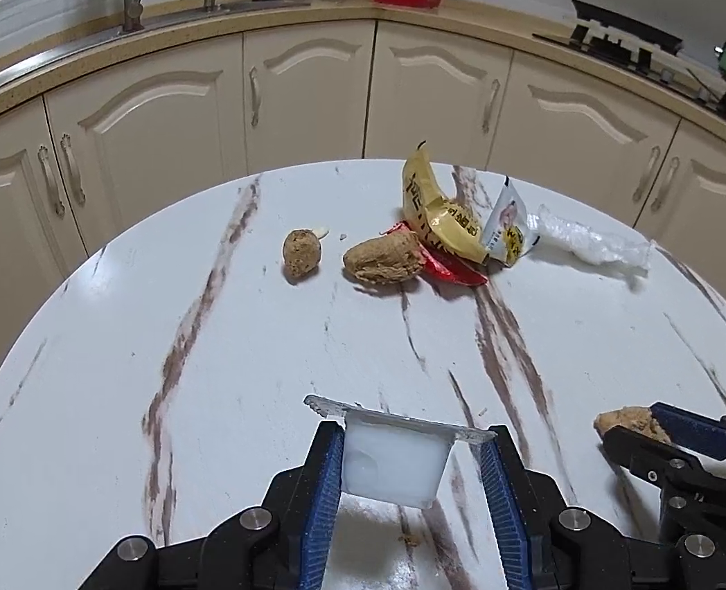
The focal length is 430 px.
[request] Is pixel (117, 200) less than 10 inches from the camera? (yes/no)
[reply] no
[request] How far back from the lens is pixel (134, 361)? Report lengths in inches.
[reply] about 9.8 inches
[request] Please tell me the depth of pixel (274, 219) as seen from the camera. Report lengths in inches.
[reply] about 14.4 inches
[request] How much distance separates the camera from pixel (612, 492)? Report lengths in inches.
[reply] about 7.6 inches
